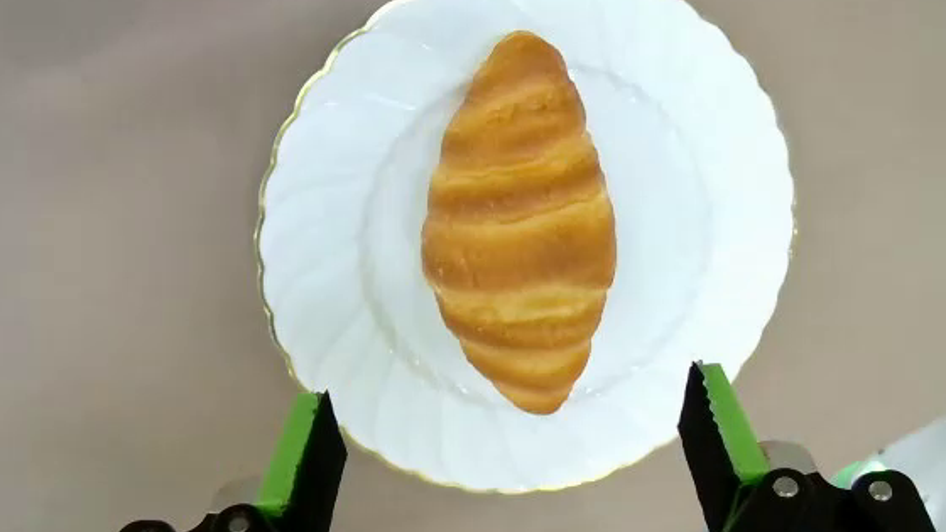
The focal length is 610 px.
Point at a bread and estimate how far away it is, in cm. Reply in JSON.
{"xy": [517, 230], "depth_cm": 20.0}
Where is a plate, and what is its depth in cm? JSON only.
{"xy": [683, 125], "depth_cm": 23.4}
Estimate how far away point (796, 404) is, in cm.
29.4
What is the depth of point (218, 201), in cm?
22.6
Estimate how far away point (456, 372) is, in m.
0.247
